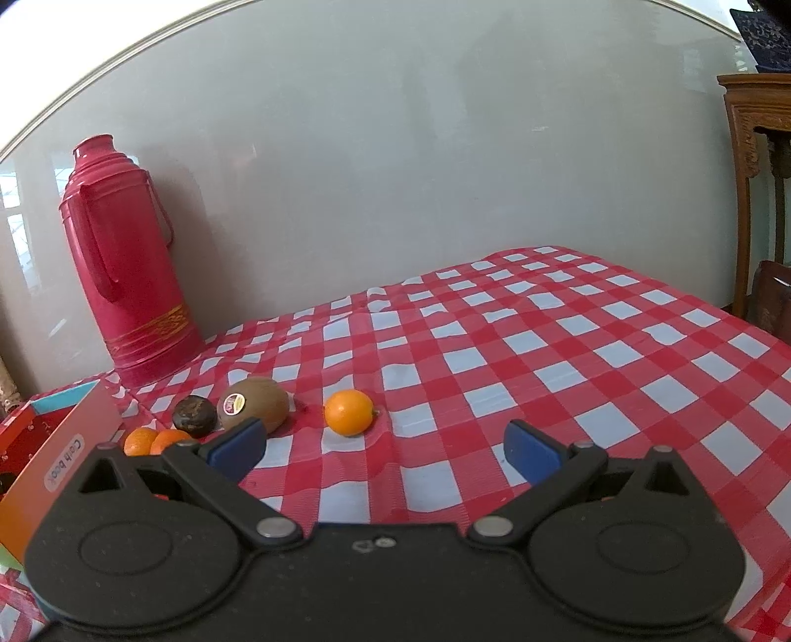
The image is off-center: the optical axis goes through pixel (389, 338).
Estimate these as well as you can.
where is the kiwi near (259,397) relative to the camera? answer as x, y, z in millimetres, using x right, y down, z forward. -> (-91, 45, 254)
